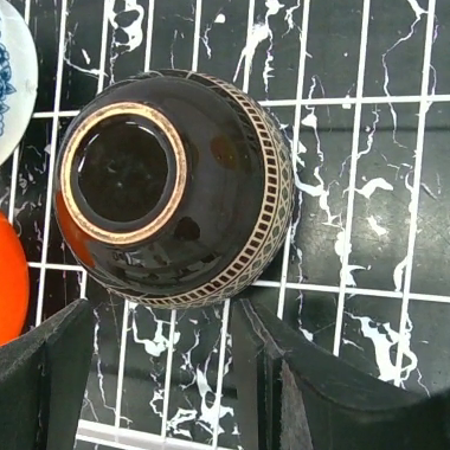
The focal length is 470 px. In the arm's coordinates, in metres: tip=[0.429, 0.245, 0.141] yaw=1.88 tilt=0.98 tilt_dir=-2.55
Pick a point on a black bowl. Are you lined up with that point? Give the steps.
Black bowl: at (172, 182)
Going straight down, the gripper lands at: (209, 300)
Offset right in the picture ≈ -0.004 m
Offset up in the picture ≈ 0.043 m
Picture right, in the arm's axes = (cos(yaw), sin(yaw)) = (cos(1.88), sin(1.88)) = (-0.304, 0.953)
Picture up, in the arm's axes = (-sin(yaw), cos(yaw)) = (-0.953, -0.304)
Move = offset right × picture right + offset up × picture up = -0.004 × (-0.304, 0.953) + 0.043 × (-0.953, -0.304) = (-0.040, -0.017) m
Target = tip + move = (0.429, 0.245) + (-0.040, -0.017) = (0.389, 0.228) m
Length of the move = √((-0.040)² + (-0.017)²) = 0.043 m
Lined up (within 0.02 m)? 0.043 ≥ 0.02, so no
